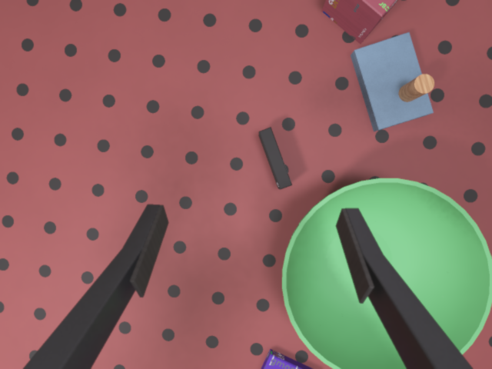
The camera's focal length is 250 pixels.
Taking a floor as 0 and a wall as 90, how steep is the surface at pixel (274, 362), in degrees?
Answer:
1
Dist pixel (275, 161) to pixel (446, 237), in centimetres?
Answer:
14.8
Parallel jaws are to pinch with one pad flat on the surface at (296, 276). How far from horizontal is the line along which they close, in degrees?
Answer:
36
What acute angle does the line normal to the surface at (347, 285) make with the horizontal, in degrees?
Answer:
90
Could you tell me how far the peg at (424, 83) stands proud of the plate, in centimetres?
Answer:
2.2
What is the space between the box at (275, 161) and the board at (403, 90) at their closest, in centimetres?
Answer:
8.8
